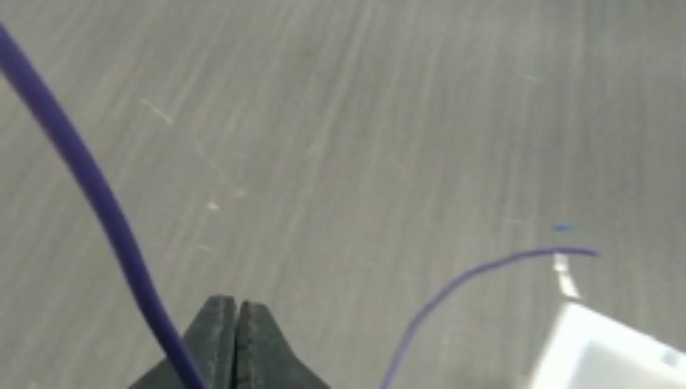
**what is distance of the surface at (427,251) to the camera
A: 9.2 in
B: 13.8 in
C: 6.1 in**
B

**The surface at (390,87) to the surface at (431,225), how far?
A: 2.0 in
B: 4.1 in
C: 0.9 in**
B

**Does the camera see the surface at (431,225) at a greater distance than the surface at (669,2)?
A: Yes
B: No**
B

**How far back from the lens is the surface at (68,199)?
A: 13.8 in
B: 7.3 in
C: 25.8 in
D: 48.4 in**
A

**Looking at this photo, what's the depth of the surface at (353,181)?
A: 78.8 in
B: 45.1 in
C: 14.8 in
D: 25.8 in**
C

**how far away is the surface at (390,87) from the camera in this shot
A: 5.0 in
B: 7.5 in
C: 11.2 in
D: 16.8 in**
D

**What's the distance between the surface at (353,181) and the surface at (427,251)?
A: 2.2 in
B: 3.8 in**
A

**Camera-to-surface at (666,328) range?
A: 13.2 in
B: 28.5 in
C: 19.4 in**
A

